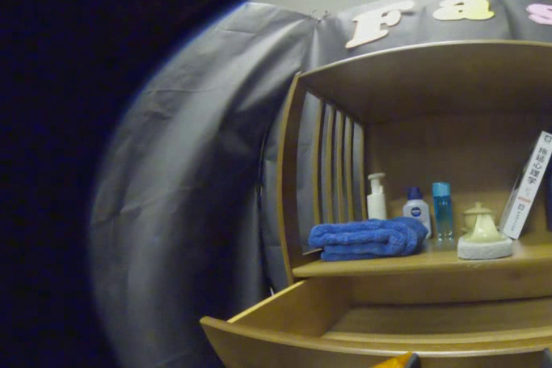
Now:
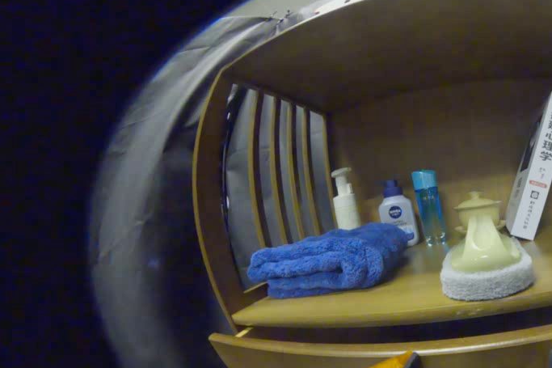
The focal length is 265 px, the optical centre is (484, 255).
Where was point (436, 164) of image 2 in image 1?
[451, 177]
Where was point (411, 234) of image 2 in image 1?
[427, 229]
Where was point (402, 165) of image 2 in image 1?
[423, 175]
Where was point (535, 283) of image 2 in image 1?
[515, 255]
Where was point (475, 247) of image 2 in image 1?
[480, 231]
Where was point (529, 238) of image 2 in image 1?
[515, 238]
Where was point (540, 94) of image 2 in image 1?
[535, 128]
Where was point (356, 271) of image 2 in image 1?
[400, 242]
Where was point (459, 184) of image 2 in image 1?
[467, 195]
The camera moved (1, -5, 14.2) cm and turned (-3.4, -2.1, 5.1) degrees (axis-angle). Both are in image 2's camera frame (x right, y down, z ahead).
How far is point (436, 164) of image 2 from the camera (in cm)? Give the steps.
Match in image 1: (451, 177)
Lens distortion: too large to triangulate
Depth by eye ≈ 49.0 cm
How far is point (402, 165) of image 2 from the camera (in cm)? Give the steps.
Match in image 1: (423, 175)
Lens distortion: too large to triangulate
Depth by eye ≈ 48.8 cm
